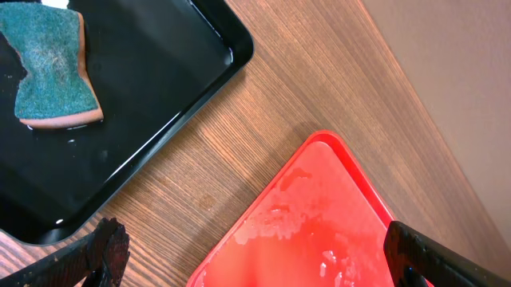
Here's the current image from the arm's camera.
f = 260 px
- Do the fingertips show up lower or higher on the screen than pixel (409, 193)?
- In the photo, the fingertips appear lower than pixel (409, 193).
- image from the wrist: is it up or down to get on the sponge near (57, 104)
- Direction: up.
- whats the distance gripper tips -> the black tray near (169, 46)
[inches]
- 9.7 inches.
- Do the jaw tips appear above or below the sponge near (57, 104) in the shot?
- The jaw tips appear below the sponge near (57, 104) in the shot.
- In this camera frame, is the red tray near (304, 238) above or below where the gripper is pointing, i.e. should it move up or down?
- Down, in its own frame.
